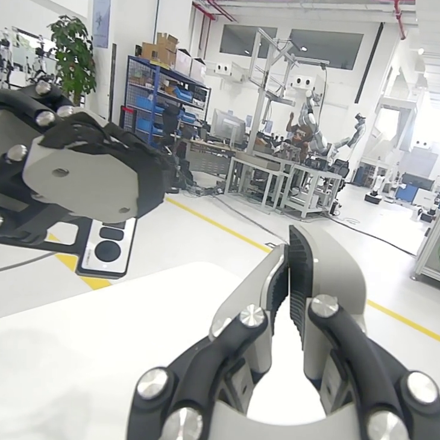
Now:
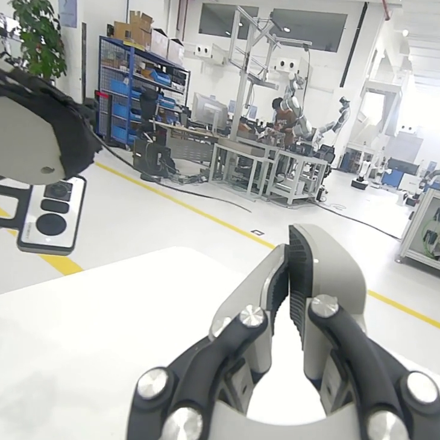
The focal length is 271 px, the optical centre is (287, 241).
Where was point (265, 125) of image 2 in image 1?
[280, 139]
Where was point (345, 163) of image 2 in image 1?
[358, 177]
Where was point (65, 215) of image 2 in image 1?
[120, 242]
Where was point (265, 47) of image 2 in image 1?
[283, 66]
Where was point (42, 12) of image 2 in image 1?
[77, 35]
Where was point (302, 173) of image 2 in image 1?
[316, 187]
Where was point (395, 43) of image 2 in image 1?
[410, 61]
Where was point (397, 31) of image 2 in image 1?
[413, 50]
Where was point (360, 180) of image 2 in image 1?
[374, 194]
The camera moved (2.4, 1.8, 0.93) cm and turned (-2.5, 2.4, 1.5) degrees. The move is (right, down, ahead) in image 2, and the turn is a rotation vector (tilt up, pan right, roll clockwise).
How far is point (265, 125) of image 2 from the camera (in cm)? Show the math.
Match in image 1: (280, 139)
Lens distortion: small
With the camera's turn undone = (280, 139) rotated by (2.5, -2.4, -1.5) degrees = (266, 125)
Disparity in x = 266 − 265 = 1 px, too small to triangulate
Depth ≈ 431.1 cm
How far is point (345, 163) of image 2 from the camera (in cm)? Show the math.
Match in image 1: (358, 177)
Lens distortion: small
With the camera's turn undone = (358, 177) rotated by (2.5, -2.4, -1.5) degrees = (345, 163)
Disparity in x = 345 − 345 = 0 px, too small to triangulate
Depth ≈ 670.5 cm
